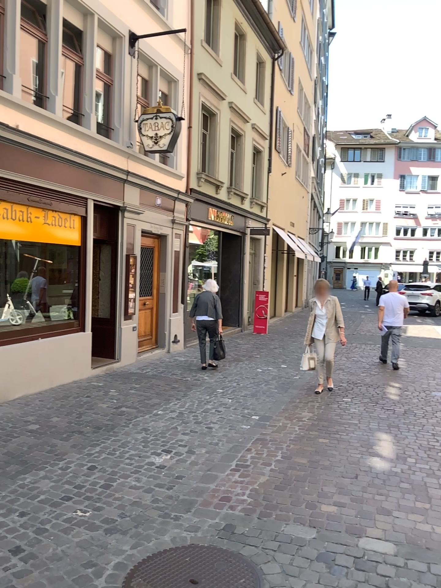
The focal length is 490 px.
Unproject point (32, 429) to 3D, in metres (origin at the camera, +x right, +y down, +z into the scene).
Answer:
(-1.82, 1.32, 4.72)

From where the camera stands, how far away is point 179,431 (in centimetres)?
492

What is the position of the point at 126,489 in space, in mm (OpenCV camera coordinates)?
(-697, 1444, 3594)

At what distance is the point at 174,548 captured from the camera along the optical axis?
9.37ft

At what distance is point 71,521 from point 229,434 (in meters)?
2.07

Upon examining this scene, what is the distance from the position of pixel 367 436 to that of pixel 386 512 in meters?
1.62

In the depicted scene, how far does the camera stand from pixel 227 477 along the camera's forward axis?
12.6 ft

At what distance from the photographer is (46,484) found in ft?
11.8

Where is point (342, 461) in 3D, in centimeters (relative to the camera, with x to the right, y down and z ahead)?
(104, 146, 423)

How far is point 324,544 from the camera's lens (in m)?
2.92

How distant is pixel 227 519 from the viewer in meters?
3.21

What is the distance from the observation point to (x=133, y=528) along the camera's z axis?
121 inches

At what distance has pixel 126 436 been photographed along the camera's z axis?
15.4ft

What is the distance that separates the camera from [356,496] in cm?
356
